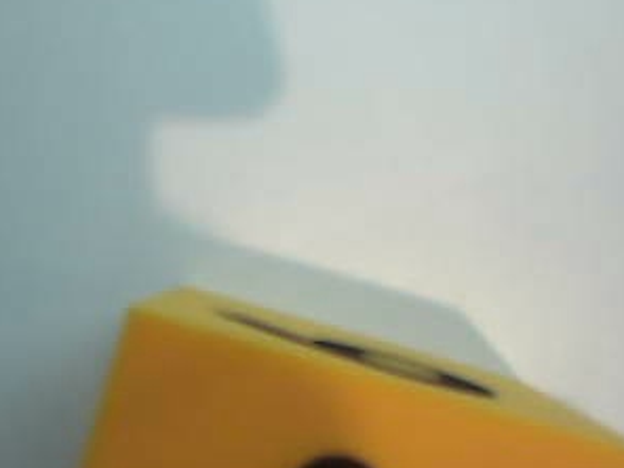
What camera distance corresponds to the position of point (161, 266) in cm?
13.4

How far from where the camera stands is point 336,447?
84mm

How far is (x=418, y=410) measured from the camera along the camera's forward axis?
84mm

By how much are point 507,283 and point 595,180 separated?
1.9cm

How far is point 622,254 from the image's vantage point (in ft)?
0.45

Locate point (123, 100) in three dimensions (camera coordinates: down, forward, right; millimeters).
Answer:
(-19, 134, -27)

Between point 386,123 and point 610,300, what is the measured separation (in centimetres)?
4.1

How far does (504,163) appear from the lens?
0.14m

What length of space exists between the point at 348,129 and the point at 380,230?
0.01m

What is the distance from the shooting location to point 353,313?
0.14 m

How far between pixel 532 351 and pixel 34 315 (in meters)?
0.07

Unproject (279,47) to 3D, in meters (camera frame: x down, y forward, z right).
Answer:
(-0.026, 0.135, -0.005)

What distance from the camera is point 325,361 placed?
0.09 m

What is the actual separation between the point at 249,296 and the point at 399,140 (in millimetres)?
31

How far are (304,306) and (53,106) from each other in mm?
45

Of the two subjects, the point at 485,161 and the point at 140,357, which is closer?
the point at 140,357

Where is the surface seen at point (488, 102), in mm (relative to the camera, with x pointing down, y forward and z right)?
(-19, 136, 25)

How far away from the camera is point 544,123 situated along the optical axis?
5.36 inches

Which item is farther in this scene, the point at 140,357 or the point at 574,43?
the point at 574,43

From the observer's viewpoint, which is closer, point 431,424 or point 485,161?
point 431,424

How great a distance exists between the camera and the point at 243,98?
13.5 centimetres
